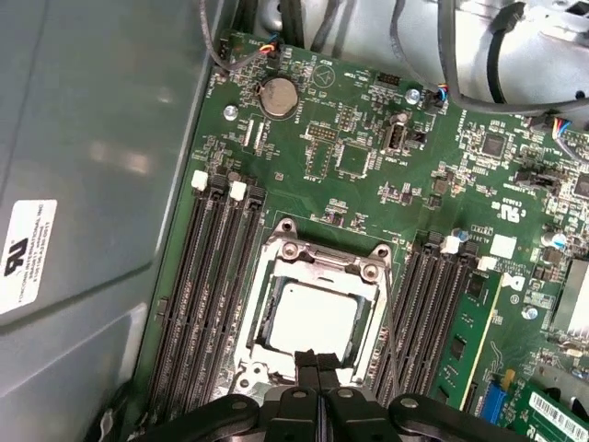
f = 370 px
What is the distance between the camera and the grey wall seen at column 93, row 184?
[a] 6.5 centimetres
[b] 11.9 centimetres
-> b
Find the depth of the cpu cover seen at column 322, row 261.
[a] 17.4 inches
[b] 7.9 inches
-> b
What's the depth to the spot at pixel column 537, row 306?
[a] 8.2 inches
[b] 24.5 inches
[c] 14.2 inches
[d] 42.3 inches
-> a
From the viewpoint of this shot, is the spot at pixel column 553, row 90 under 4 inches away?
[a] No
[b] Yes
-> a
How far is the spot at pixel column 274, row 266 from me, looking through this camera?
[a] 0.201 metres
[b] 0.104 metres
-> a
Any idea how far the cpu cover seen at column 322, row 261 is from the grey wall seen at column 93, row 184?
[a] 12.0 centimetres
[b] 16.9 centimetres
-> a
